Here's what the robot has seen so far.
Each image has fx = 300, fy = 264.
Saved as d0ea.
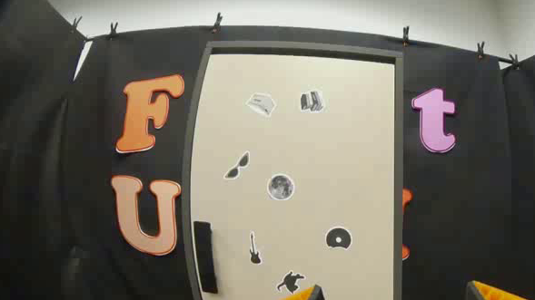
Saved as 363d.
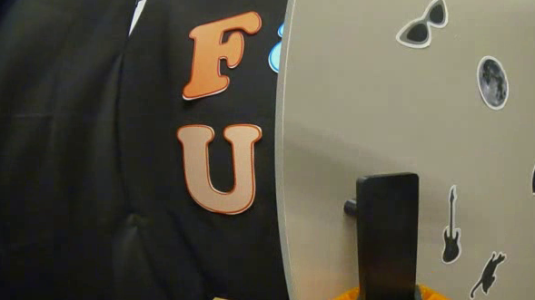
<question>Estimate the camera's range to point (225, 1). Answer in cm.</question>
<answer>86.9 centimetres</answer>
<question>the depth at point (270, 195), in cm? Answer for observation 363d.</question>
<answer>79.6 centimetres</answer>
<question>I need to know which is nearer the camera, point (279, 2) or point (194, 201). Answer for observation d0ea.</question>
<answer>point (194, 201)</answer>
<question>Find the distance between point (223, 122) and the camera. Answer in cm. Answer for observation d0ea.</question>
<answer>53.7 centimetres</answer>
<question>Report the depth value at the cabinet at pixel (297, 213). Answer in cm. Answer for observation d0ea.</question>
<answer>49.0 centimetres</answer>
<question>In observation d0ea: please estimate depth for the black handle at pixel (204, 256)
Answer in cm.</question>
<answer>46.9 centimetres</answer>
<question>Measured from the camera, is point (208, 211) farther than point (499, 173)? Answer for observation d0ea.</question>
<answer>nope</answer>
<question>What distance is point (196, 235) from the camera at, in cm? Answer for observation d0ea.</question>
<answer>47.8 centimetres</answer>
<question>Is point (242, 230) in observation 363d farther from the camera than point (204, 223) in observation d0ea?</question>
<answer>yep</answer>
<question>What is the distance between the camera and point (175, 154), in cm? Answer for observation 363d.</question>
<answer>90.8 centimetres</answer>
